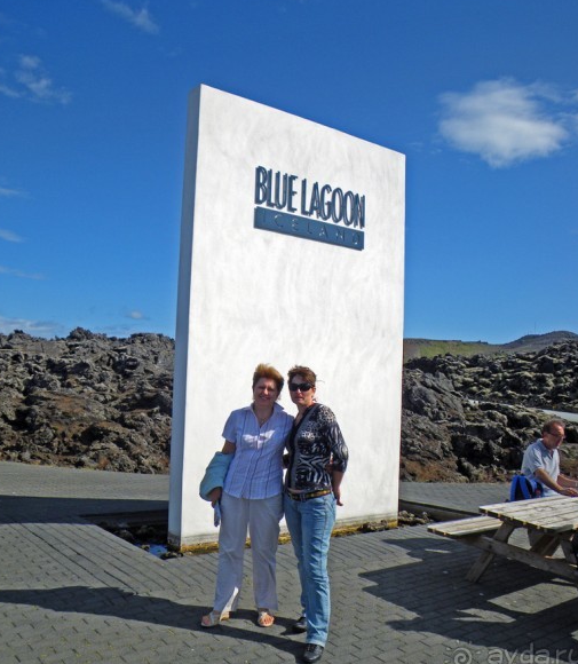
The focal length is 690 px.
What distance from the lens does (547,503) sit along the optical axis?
6340mm

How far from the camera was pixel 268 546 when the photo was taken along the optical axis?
16.4 feet

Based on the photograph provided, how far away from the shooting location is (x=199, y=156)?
7.10 meters

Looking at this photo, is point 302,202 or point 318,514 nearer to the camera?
point 318,514

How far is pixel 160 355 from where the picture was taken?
28.7m

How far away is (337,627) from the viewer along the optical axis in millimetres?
5008

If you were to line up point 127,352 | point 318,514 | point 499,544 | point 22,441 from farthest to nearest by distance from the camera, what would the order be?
1. point 127,352
2. point 22,441
3. point 499,544
4. point 318,514

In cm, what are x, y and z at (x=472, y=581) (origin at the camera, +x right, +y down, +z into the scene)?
(165, 224, 625)

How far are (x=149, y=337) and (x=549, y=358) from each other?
21.5m

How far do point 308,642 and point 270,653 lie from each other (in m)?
0.26

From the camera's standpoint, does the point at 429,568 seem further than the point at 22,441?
No

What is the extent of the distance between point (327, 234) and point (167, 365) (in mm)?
19746

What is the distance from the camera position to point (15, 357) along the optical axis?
2601 centimetres

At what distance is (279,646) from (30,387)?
53.4 ft

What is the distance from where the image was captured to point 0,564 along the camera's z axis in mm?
6151

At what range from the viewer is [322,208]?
324 inches

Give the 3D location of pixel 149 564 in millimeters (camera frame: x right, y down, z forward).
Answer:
(-1264, 2109, 6280)

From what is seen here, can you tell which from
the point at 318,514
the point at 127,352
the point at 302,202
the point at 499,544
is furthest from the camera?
the point at 127,352

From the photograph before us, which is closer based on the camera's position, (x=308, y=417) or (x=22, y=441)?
(x=308, y=417)

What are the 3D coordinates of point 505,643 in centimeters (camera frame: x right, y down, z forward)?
(150, 217, 483)

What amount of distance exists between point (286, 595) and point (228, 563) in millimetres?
890

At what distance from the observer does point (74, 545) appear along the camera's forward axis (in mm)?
6871

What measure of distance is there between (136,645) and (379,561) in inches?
117
